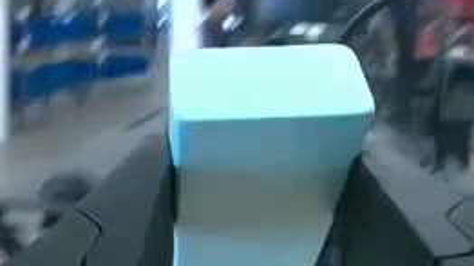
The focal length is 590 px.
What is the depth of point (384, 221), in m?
0.07
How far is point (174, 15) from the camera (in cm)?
498.9
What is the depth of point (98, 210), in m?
0.07
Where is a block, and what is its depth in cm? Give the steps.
Pixel: (272, 104)
Edge pixels: (177, 172), (349, 166)
Size in the image = sqrt((349 - 177)^2 + (172 - 166)^2) = 172 px
True size ≈ 2.6 cm
Distance = focal length * true size / size in the image = 590 * 2.6 / 172 = 8.9 cm
